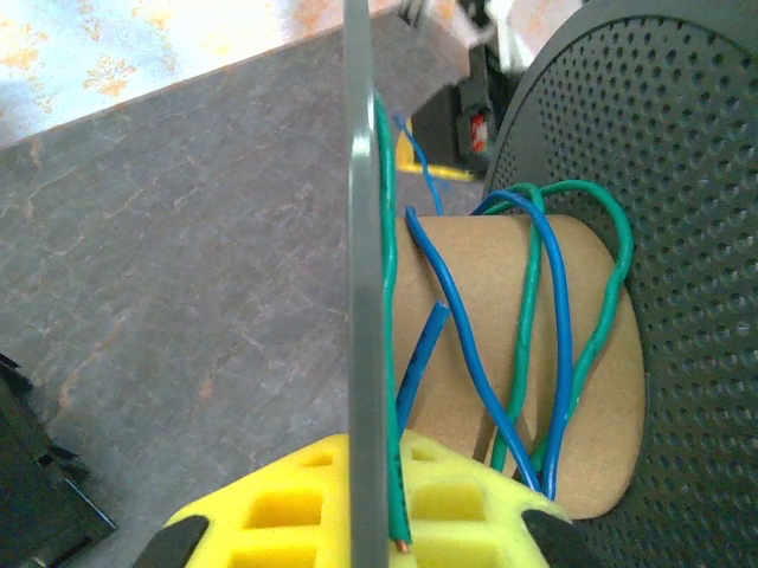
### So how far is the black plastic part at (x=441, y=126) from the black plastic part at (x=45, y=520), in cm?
40.9

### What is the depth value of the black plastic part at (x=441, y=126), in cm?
31.4

